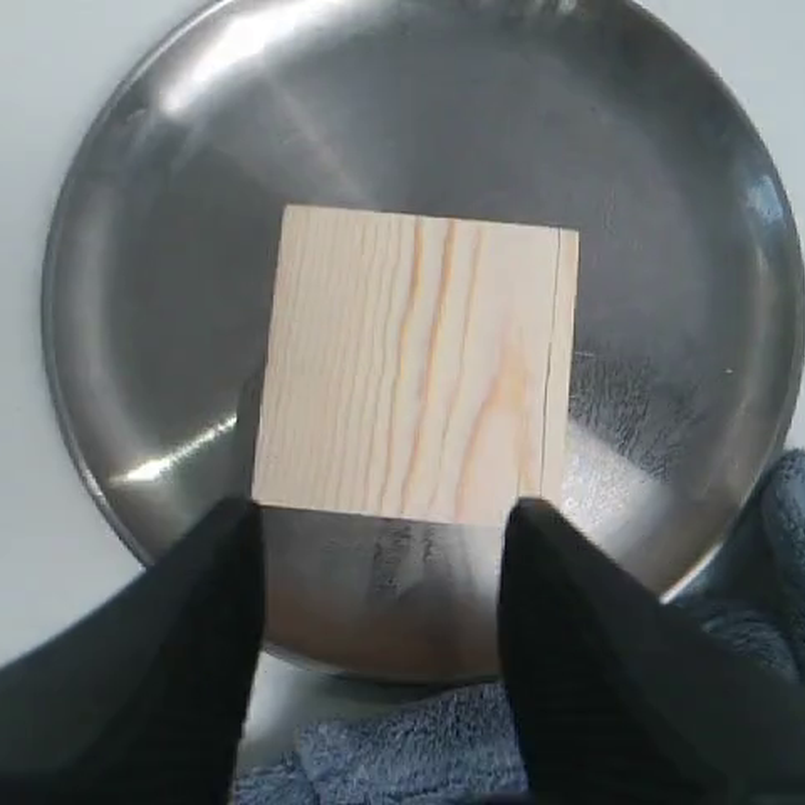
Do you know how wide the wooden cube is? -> approx. 7.7cm
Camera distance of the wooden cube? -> approx. 21.3cm
